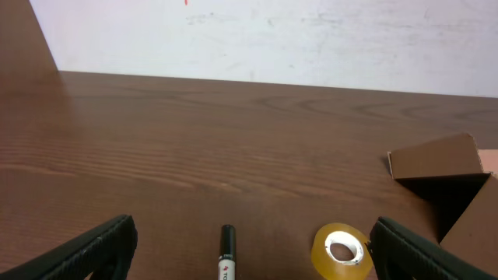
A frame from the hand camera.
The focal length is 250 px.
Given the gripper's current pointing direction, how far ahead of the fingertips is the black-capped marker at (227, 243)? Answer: About 4 in.
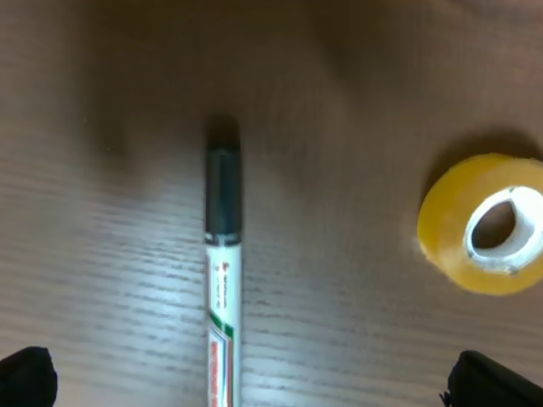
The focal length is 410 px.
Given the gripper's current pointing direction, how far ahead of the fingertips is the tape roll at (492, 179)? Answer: About 3 in.
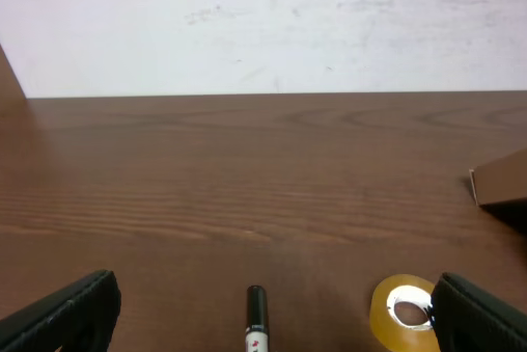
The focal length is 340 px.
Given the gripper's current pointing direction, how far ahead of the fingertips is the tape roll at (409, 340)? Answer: About 3 in.
